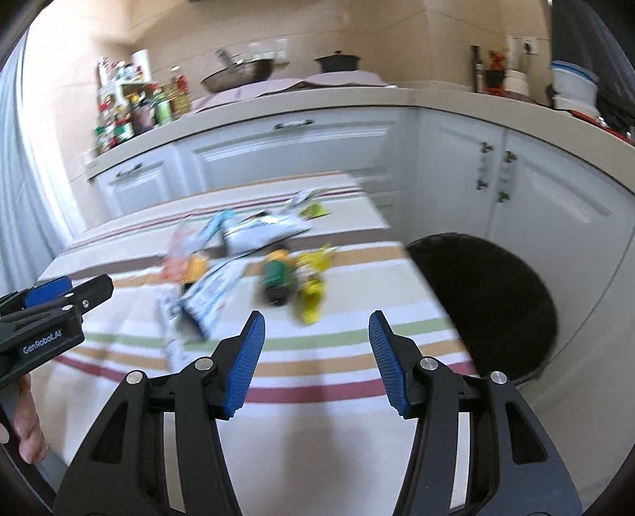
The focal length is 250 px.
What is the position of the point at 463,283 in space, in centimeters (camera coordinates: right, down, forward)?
(26.5, 4.7, 39.1)

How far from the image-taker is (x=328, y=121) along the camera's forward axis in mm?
678

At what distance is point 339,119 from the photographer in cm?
67.8

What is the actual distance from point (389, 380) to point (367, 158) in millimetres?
800

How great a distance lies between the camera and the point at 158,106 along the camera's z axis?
704 mm

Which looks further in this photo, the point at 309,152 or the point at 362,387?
the point at 309,152

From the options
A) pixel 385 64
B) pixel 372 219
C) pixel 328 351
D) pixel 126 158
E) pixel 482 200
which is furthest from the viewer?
pixel 385 64

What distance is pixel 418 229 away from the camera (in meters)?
0.90

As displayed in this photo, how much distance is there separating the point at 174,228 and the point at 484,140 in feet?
2.20

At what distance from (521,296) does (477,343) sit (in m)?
0.12

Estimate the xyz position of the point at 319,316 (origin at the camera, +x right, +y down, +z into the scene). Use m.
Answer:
(0.002, 0.045, 0.188)

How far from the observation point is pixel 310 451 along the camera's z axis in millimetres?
106

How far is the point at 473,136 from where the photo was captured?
0.46 meters

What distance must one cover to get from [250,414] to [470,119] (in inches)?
27.08

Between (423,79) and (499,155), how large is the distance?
570mm

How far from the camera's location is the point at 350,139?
72.3cm

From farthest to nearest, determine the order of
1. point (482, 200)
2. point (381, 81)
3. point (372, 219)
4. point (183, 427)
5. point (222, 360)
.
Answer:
point (381, 81) > point (482, 200) > point (372, 219) > point (222, 360) > point (183, 427)

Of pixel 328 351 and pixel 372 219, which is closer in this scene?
pixel 328 351

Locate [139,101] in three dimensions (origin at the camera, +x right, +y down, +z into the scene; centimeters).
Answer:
(-66.0, -57.8, 59.0)

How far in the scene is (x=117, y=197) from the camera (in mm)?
677

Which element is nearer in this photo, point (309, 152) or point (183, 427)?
point (183, 427)

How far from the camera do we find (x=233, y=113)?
23.97 inches

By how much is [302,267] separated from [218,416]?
148 mm
